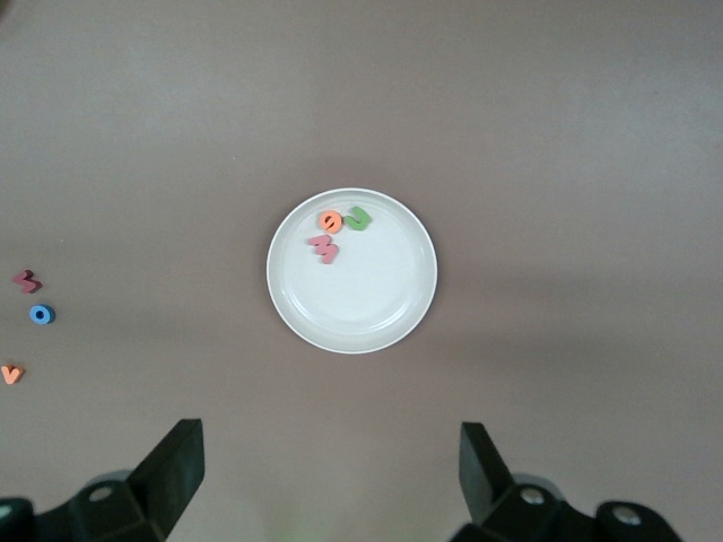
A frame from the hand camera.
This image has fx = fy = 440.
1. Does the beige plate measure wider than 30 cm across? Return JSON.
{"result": false}
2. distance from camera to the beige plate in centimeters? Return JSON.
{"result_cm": 54.2}
